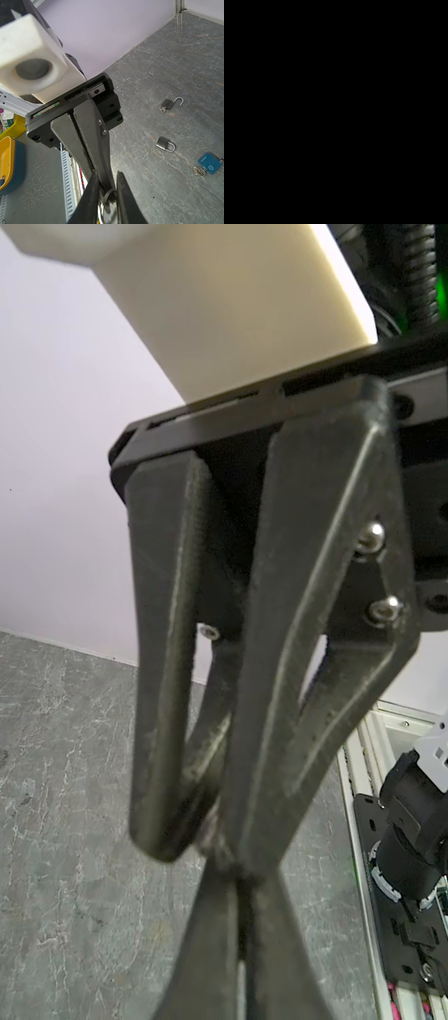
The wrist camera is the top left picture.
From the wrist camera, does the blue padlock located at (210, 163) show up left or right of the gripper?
right
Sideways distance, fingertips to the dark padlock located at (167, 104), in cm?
right: 21.8 centimetres
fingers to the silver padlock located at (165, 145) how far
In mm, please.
346 millimetres
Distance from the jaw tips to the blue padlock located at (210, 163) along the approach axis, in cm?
15.9 centimetres
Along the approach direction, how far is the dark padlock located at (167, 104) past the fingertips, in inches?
13.3 inches
